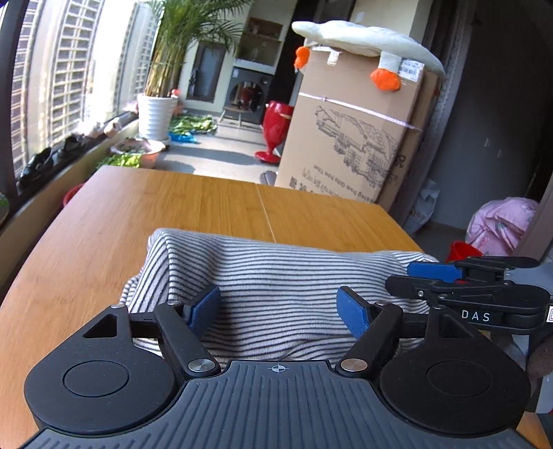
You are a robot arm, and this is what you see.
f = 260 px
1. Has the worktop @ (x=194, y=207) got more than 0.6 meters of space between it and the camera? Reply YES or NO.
NO
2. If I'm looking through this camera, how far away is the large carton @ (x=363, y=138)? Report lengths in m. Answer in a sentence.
I'd estimate 0.74 meters.
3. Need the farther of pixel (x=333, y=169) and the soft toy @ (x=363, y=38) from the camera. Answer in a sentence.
Pixel (x=333, y=169) is farther.
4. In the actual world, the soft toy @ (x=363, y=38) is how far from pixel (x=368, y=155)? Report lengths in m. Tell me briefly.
Best guess: 0.36 meters.
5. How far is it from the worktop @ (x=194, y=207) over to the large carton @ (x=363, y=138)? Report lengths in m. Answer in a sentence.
I'd say 0.61 meters.
